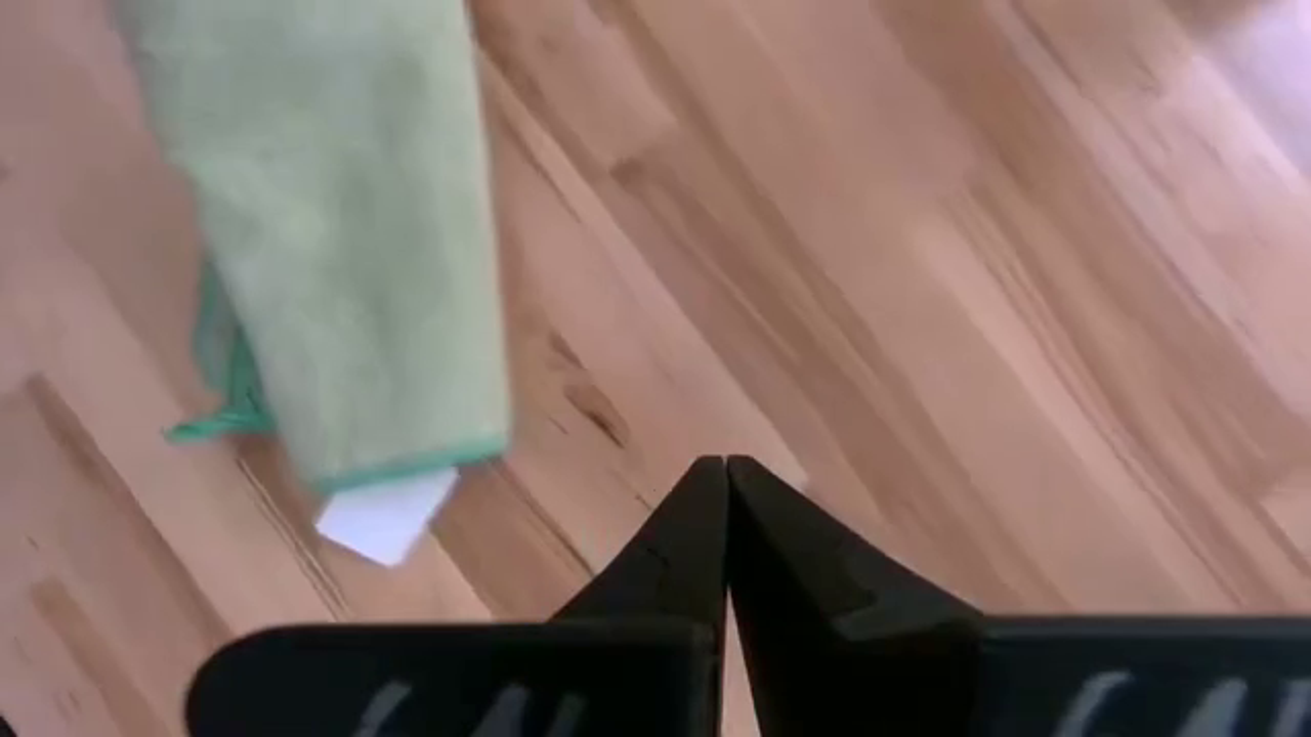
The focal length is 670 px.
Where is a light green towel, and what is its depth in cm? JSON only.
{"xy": [312, 93], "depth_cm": 26.1}
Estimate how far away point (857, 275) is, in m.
0.26
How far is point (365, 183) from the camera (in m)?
0.26
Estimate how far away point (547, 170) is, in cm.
26.0
